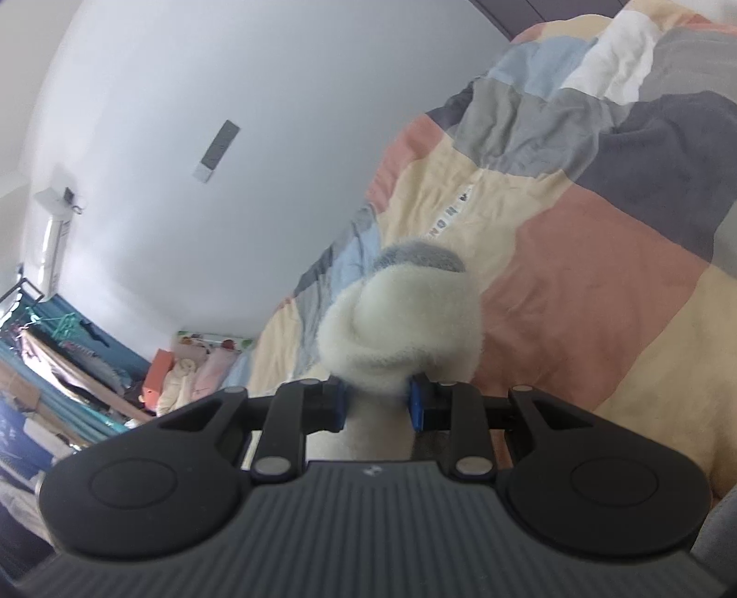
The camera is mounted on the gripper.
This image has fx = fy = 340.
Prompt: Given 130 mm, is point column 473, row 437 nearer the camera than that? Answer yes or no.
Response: Yes.

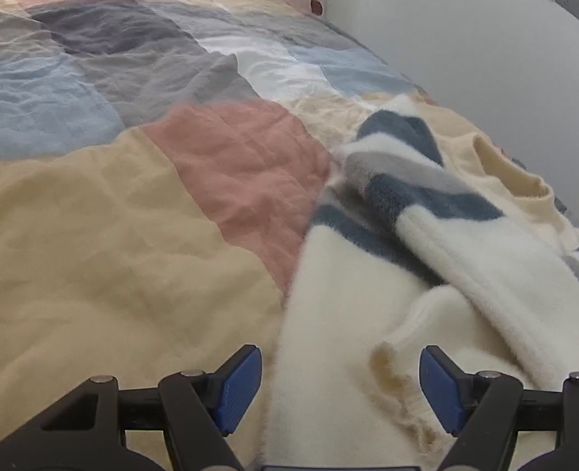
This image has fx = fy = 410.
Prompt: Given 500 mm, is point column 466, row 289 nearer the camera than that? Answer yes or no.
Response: Yes.

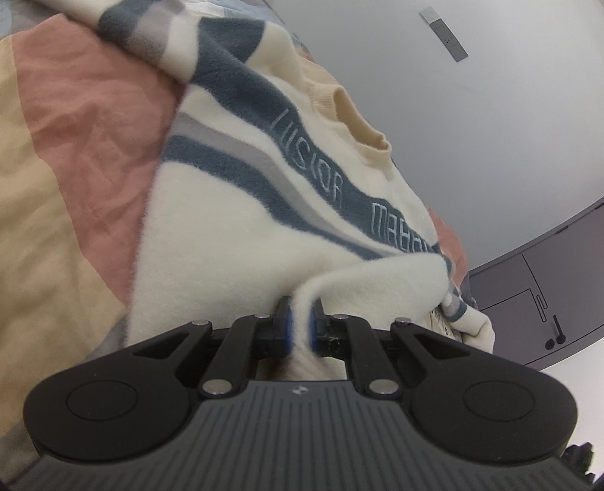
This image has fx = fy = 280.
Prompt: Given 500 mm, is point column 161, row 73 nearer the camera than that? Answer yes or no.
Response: Yes.

